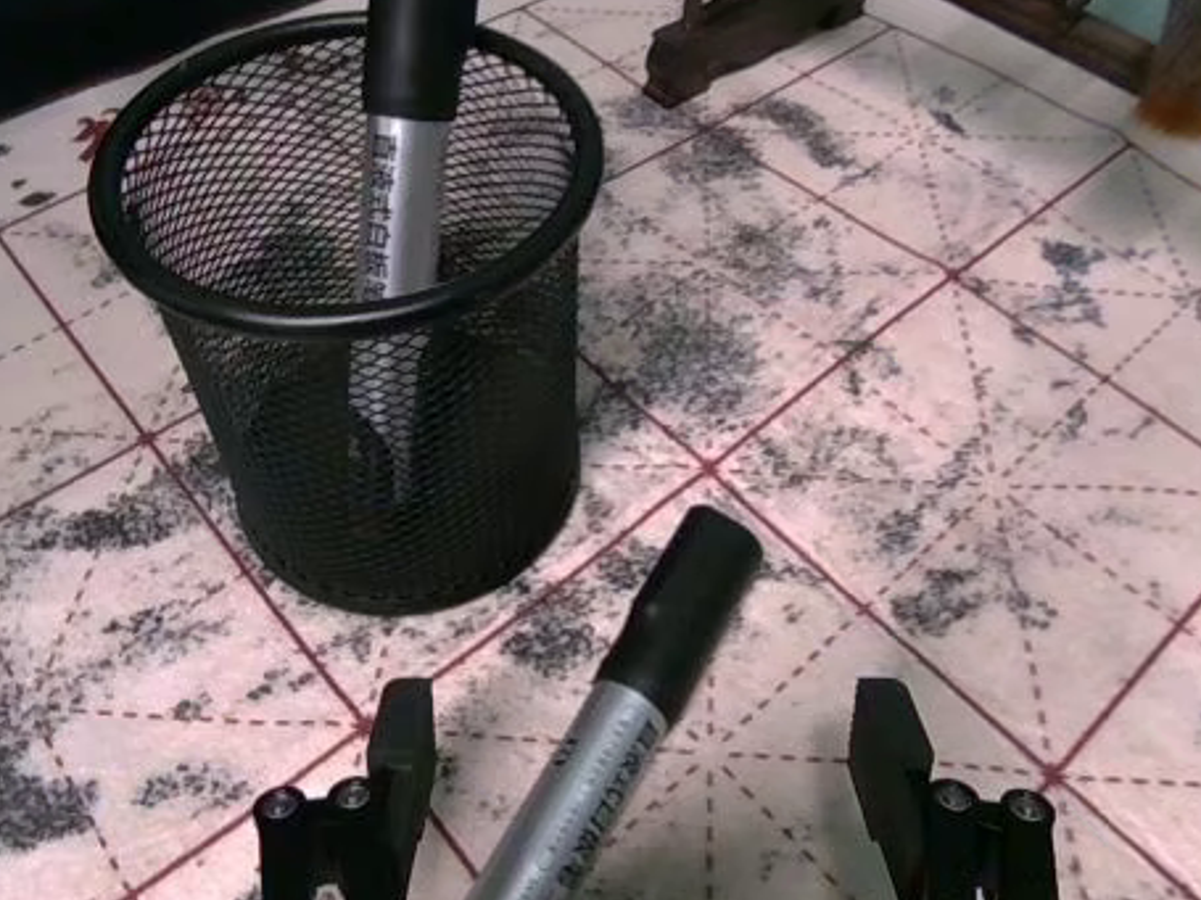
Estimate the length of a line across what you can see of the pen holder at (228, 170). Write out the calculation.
Real span ≈ 12.4 cm
Opposite edges: (313, 598), (357, 16)
Apparent span = √((357 - 313)² + (598 - 16)²) = 584 px
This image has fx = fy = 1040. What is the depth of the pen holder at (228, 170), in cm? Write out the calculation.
Depth = focal length × real span / apparent span = 1040 × 12.4 / 584 = 22.1 cm
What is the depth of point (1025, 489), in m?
0.251
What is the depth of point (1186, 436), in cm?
26.2
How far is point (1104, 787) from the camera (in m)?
0.206
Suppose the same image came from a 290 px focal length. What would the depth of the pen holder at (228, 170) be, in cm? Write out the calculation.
Depth = focal length × real span / apparent span = 290 × 12.4 / 584 = 6.2 cm
